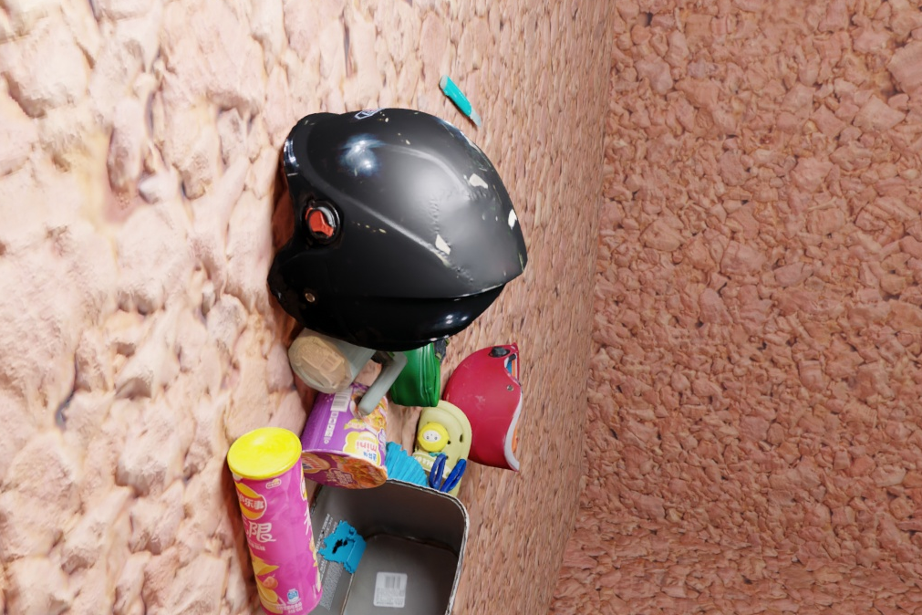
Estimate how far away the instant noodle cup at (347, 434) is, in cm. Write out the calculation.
Edges: (353, 383), (353, 489)
Real span ≈ 12.3 cm
Span in pixels = 489 - 383 = 106 px
Focal length ≈ 840 px
Distance from the camera = focal length · real span / span in pixels = 840 · 12.3 / 106 = 97.5 cm
